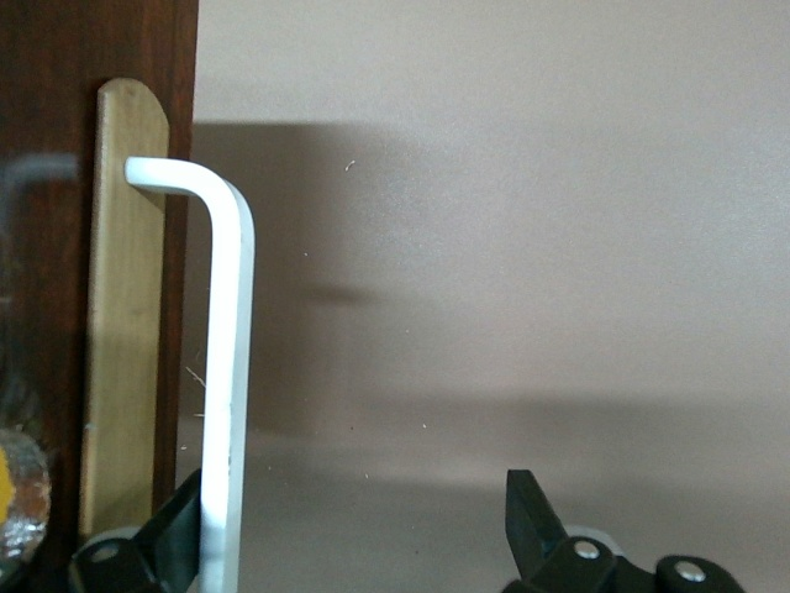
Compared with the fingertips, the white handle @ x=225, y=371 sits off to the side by 34 millimeters to the left.
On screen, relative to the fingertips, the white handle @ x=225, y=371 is higher.
